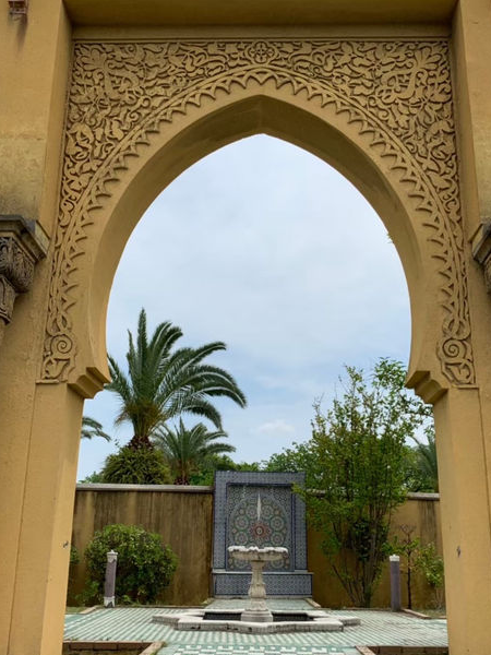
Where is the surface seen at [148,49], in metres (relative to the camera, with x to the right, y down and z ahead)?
(-0.66, -1.90, 4.63)

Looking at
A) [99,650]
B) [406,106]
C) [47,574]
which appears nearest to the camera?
[47,574]

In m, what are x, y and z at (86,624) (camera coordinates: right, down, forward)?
(-2.15, 4.04, 9.14)

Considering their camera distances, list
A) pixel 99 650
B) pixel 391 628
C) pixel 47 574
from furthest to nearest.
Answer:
pixel 391 628 → pixel 99 650 → pixel 47 574

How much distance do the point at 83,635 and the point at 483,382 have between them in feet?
20.3

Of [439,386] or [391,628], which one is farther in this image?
[391,628]

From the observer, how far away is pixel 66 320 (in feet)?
13.2

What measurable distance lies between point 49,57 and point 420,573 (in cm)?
1220

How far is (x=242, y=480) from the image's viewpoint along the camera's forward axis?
14.7 m

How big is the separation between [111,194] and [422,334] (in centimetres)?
211

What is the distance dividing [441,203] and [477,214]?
0.30 metres

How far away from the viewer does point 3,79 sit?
4.27 m

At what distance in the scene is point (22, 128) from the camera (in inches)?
164

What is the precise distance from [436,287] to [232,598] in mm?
11053

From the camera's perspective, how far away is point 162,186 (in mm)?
4815

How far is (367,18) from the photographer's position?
15.0ft

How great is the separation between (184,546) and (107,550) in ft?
6.24

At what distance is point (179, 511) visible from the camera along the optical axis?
47.0ft

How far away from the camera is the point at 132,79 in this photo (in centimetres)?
455

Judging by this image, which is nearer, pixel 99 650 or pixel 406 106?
pixel 406 106

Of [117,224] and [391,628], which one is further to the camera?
[391,628]

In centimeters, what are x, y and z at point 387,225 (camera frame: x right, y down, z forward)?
(97, -69, 460)

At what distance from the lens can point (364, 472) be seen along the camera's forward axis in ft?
43.4
